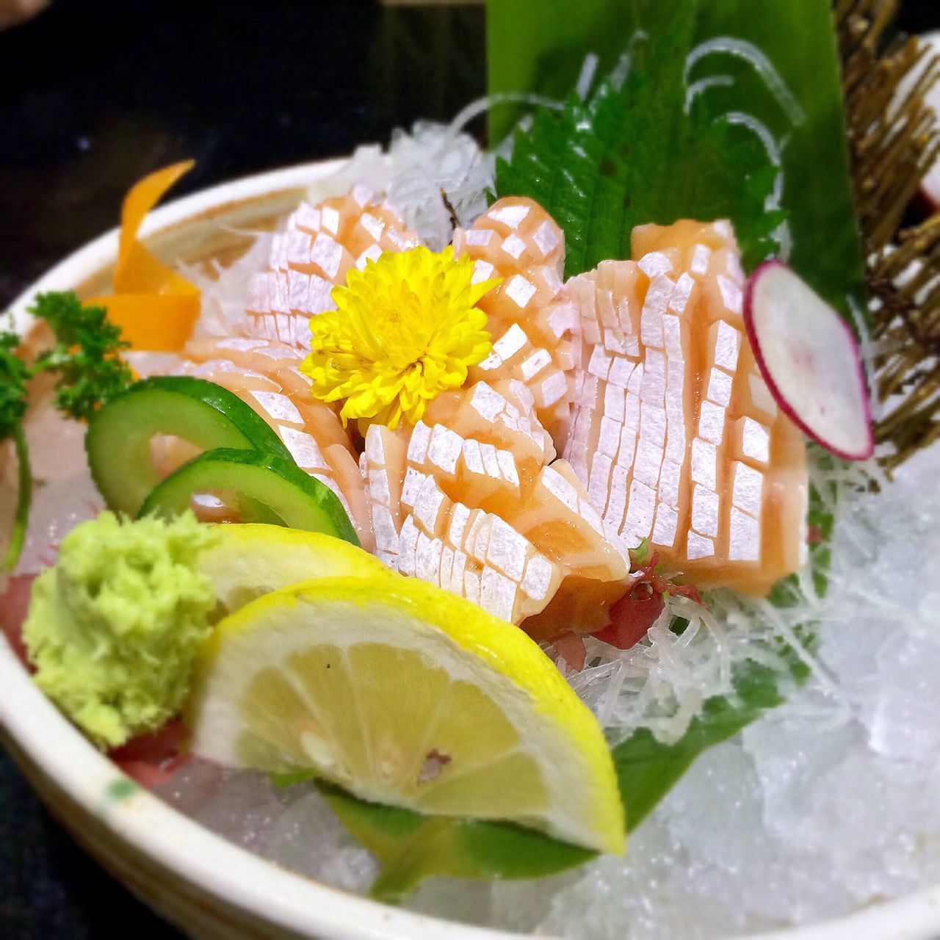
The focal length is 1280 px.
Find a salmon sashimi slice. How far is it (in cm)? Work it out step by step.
Position in the image: (684, 413)
Edge pixels: (635, 229), (737, 587)
Span in pixels = √((737 - 635)² + (587 - 229)²) = 372 px
Physical span ≈ 5.7 cm
Depth = focal length × physical span / span in pixels = 1280 × 5.7 / 372 = 19.6 cm
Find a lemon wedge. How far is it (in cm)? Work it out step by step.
Position in the image: (407, 708)
Edge pixels: (204, 648), (614, 772)
Span in pixels = √((614 - 204)² + (772 - 648)²) = 428 px
Physical span ≈ 5.6 cm
Depth = focal length × physical span / span in pixels = 1280 × 5.6 / 428 = 16.7 cm
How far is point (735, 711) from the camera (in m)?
0.194
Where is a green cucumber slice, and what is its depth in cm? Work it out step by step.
Position in the image: (254, 489)
Edge pixels: (167, 477), (344, 510)
Span in pixels = √((344 - 167)² + (510 - 477)²) = 180 px
Physical span ≈ 2.6 cm
Depth = focal length × physical span / span in pixels = 1280 × 2.6 / 180 = 18.5 cm
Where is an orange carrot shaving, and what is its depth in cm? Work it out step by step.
Position in the image: (148, 278)
Edge pixels: (145, 177), (153, 349)
Span in pixels = √((153 - 145)² + (349 - 177)²) = 172 px
Physical span ≈ 3.3 cm
Depth = focal length × physical span / span in pixels = 1280 × 3.3 / 172 = 24.6 cm
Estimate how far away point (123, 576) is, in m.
0.161
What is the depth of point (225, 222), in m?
0.270
